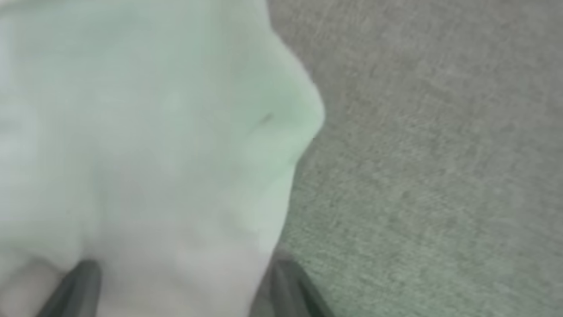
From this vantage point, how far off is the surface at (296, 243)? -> 4.1 inches.
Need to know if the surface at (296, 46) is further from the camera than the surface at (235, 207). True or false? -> True.
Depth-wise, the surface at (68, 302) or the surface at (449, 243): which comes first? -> The surface at (68, 302).
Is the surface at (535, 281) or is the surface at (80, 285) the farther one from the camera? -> The surface at (535, 281).
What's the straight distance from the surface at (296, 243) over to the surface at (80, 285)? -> 2.0 inches.
